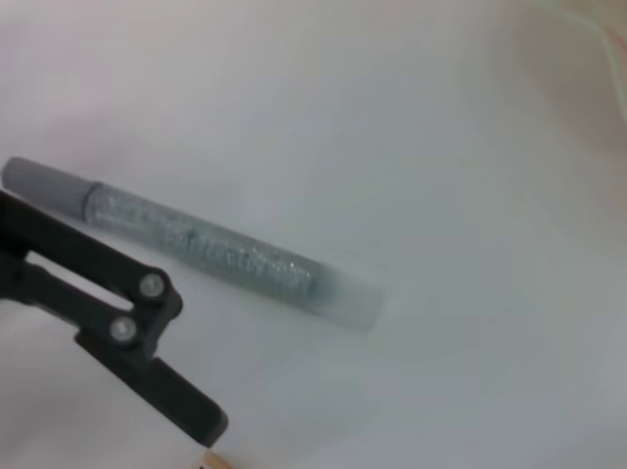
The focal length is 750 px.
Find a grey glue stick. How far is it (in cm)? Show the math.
Pixel: (206, 246)
Edges: (182, 262), (199, 219)
Apparent size = √((199 - 182)² + (262 - 219)²) = 46 px
Physical size ≈ 1.5 cm
Distance from the camera = focal length · physical size / apparent size = 750 · 1.5 / 46 = 24.5 cm
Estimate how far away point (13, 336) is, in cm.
24.0
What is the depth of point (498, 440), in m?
0.221
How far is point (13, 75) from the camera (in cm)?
27.3
